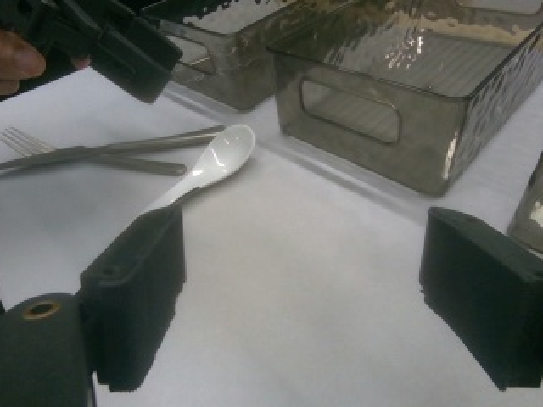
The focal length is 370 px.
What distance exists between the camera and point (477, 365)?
0.572 feet

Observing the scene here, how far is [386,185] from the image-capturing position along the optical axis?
26.6cm

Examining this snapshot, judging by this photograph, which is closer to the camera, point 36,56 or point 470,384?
point 470,384

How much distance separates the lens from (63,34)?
19.1cm

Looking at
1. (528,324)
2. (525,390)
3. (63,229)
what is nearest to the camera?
(528,324)

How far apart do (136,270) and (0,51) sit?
22.5 cm

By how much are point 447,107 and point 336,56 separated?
0.555 feet

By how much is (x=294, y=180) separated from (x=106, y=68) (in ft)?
0.481

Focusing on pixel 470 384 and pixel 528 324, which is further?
pixel 470 384

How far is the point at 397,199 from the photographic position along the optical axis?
0.256m

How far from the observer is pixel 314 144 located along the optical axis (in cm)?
30.4

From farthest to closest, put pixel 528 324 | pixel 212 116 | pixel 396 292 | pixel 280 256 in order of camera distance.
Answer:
pixel 212 116, pixel 280 256, pixel 396 292, pixel 528 324

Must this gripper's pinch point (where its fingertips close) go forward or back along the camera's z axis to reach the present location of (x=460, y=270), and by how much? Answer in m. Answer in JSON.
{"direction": "back", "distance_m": 0.027}

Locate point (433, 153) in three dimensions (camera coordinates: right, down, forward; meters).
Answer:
(0.100, -0.031, 0.228)

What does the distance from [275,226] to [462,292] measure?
0.173 meters

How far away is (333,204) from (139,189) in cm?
15.6

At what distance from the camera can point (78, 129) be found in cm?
37.9

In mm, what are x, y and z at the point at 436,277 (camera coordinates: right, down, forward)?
(42, 19, 94)

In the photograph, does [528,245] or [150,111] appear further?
[150,111]

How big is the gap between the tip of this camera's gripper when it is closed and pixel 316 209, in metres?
0.148

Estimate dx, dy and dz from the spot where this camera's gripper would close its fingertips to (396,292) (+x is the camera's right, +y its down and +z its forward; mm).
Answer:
(62, 43, 94)

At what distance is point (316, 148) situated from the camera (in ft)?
1.007

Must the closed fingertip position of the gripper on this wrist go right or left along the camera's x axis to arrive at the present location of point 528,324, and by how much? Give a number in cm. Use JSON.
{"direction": "right", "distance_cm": 4.0}

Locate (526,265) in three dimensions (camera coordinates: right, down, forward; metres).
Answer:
(0.049, 0.012, 0.071)

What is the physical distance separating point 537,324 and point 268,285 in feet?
0.531

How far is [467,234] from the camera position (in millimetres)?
83

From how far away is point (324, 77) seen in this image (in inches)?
9.90
